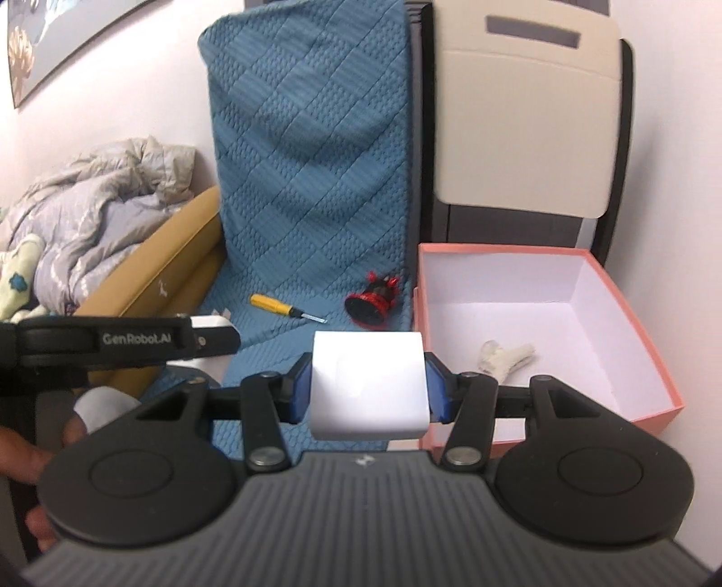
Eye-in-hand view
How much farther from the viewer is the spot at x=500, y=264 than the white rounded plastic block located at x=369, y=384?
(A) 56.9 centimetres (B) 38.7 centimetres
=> B
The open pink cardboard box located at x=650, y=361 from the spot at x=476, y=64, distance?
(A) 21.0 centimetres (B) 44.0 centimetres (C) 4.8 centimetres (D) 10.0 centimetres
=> B
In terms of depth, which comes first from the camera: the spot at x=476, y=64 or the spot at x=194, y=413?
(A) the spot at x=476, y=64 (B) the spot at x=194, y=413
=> B
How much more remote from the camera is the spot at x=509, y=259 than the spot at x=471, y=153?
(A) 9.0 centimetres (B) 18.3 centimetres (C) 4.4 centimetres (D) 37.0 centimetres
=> A
